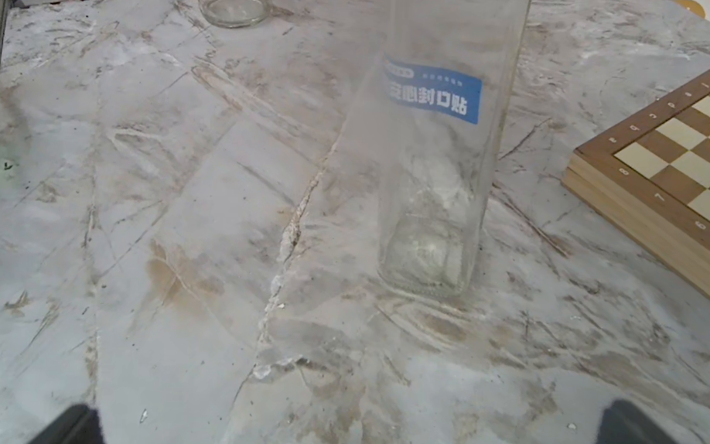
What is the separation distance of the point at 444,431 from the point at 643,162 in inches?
8.50

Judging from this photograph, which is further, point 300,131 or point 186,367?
point 300,131

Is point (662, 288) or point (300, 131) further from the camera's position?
point (300, 131)

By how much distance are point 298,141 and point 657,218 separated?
9.57 inches

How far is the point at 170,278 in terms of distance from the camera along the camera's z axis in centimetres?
30.7

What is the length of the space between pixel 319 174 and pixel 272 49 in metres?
0.165

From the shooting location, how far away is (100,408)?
10.23 inches

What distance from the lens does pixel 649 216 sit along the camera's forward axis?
32.7 cm

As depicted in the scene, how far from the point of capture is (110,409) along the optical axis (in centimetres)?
25.9

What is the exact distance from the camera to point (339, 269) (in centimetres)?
31.6

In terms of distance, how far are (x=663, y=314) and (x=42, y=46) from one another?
520mm

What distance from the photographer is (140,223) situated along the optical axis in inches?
13.03

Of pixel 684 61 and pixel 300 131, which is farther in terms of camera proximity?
pixel 684 61

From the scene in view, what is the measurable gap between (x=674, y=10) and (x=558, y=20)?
154mm

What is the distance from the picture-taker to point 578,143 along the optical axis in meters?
0.406

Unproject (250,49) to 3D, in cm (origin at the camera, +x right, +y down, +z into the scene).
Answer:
(-9.7, -15.2, 46.7)

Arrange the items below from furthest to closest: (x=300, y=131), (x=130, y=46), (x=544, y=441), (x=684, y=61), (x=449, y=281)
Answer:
(x=684, y=61) → (x=130, y=46) → (x=300, y=131) → (x=449, y=281) → (x=544, y=441)

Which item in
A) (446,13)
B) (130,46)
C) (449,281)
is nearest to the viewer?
(446,13)

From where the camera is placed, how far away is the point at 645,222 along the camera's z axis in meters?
0.330

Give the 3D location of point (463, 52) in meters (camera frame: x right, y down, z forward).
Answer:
(0.042, -0.063, 0.196)

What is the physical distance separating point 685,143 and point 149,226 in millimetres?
366

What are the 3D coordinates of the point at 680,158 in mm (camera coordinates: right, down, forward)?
(221, -42, 351)

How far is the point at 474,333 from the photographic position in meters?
0.296
